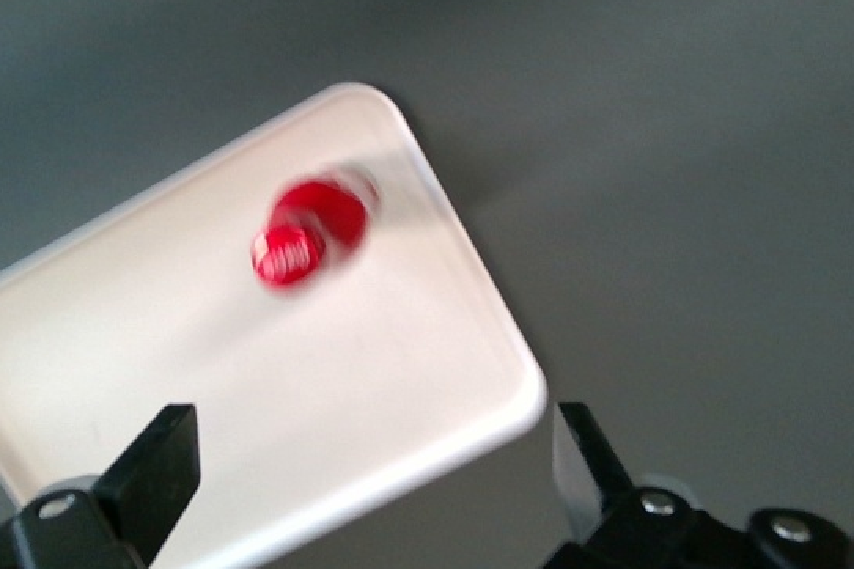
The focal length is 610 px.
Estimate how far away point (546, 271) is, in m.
0.404
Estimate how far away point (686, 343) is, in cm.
40.9
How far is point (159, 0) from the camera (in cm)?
38.7
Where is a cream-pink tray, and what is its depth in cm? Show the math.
Location: (136, 363)
Edges: (6, 489), (468, 237)
Size in pixels = √((468 - 6)² + (489 - 237)²) = 526 px
Real size ≈ 36.5 cm
Distance = focal length × real size / size in pixels = 610 × 36.5 / 526 = 42.3 cm
